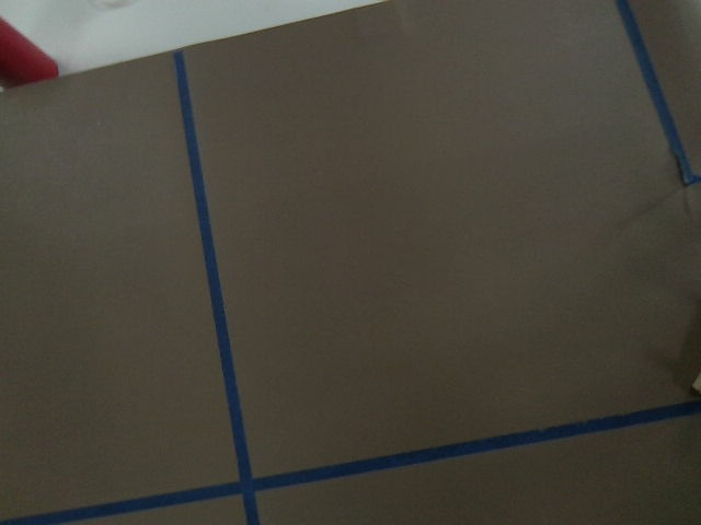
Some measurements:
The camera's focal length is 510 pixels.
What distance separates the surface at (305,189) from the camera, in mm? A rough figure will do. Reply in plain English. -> It's 442 millimeters away.
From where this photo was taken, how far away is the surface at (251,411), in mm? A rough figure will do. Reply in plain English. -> 417 millimeters.
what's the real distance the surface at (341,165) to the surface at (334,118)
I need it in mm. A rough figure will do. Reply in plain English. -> That's roughly 44 millimeters.
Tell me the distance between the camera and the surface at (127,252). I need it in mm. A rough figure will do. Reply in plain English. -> I'd estimate 448 millimeters.
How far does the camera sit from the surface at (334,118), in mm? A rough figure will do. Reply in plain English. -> That's 450 millimeters.
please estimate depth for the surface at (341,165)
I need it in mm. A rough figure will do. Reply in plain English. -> 443 millimeters.
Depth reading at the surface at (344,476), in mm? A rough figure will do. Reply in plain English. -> Around 402 millimeters.
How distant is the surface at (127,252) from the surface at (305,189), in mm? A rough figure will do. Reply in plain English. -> ~166 millimeters
